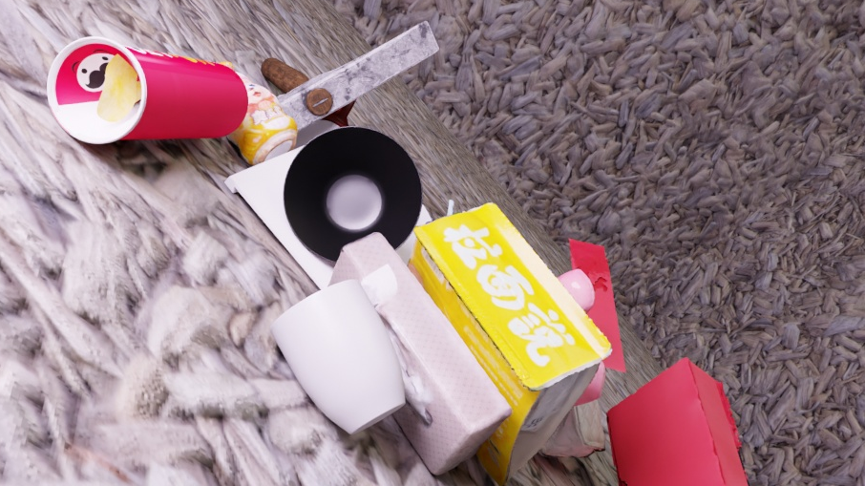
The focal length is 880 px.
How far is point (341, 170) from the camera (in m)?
0.775
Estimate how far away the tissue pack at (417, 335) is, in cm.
68.4
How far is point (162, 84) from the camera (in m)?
0.648
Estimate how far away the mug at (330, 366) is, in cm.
61.9
